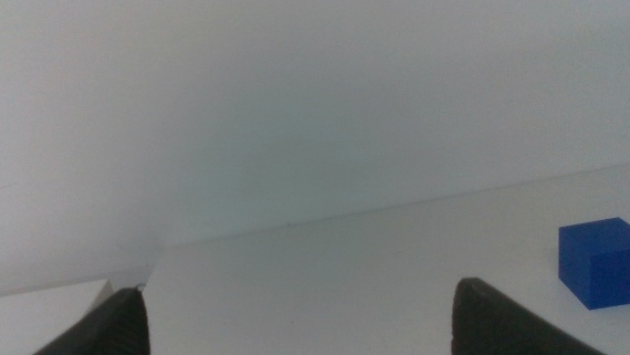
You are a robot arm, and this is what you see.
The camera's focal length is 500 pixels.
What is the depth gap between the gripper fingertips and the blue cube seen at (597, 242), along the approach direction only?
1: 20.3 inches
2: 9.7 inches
2
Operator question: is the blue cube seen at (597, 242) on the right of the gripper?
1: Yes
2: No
1
